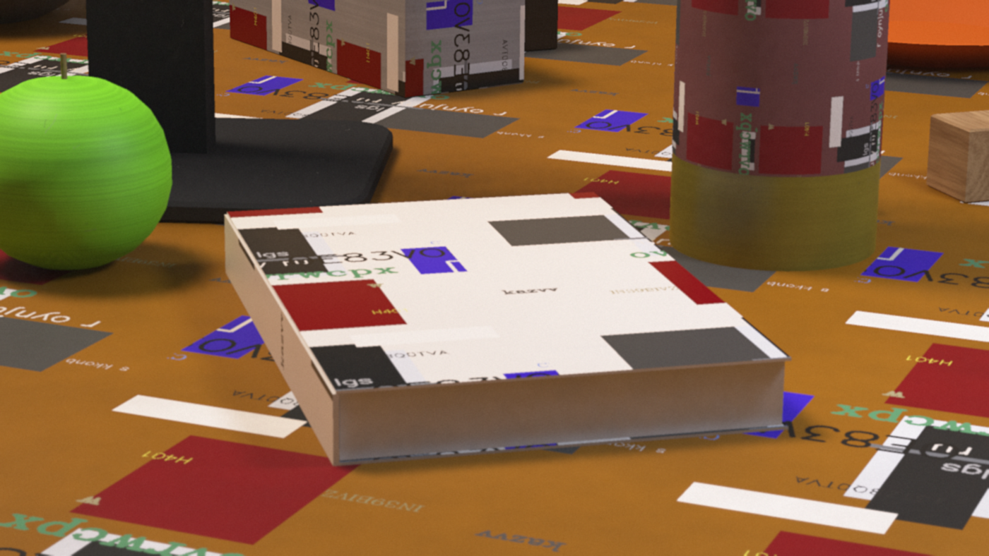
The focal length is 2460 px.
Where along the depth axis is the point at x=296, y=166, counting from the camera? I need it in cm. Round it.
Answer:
Approx. 113 cm
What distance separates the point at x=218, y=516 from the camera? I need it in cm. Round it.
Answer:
Approx. 75 cm
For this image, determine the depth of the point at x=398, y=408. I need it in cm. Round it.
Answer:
Approx. 79 cm
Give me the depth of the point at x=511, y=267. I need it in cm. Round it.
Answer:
Approx. 92 cm
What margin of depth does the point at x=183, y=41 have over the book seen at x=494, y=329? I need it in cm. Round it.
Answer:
Approx. 29 cm
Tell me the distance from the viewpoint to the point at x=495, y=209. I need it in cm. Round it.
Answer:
Approx. 100 cm
